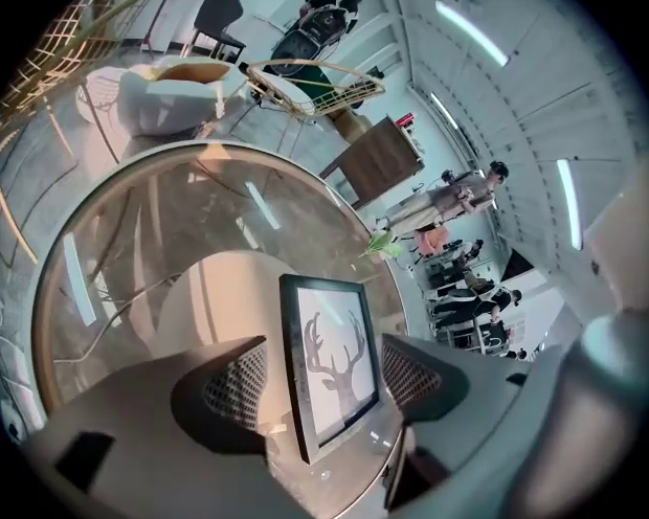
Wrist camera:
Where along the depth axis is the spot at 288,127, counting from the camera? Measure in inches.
approximately 52.3in
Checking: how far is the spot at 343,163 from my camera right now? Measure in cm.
approximately 117.1cm
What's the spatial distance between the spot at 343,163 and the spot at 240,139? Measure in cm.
approximately 78.1cm
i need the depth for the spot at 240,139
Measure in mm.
approximately 802mm
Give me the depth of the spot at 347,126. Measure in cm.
approximately 294.6cm
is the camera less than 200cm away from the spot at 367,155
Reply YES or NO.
YES
